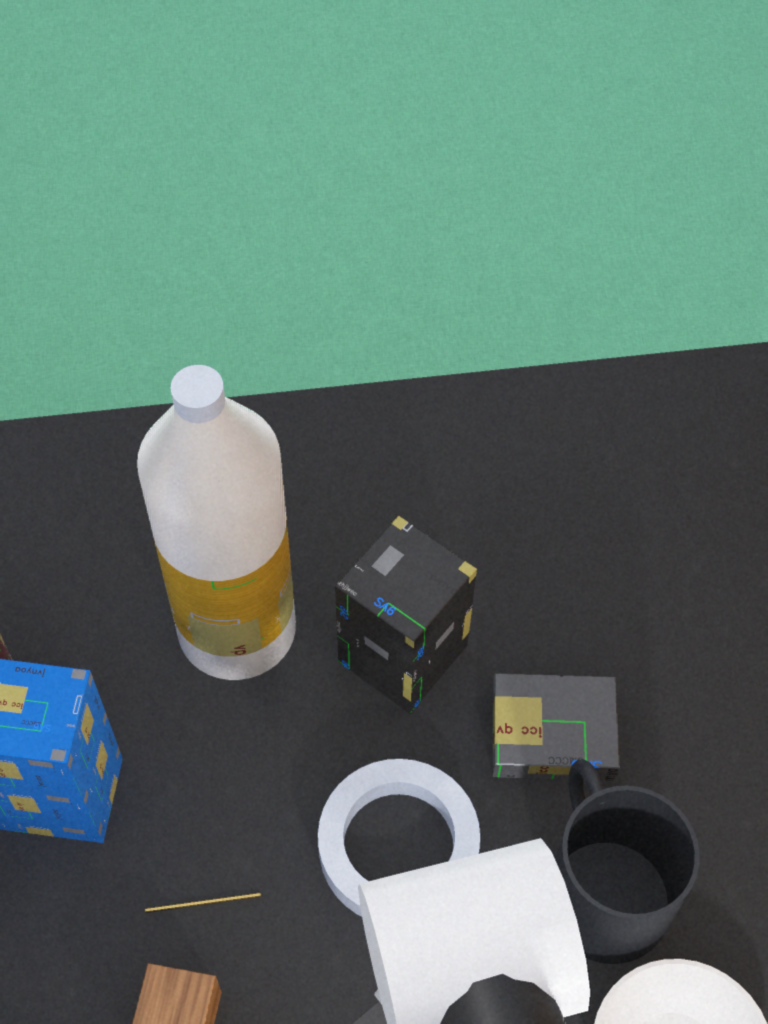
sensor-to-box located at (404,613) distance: 41 inches.
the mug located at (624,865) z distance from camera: 42 inches.
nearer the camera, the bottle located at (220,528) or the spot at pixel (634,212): The bottle located at (220,528).
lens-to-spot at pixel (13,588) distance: 47 inches.
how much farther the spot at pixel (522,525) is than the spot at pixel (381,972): 20 inches.
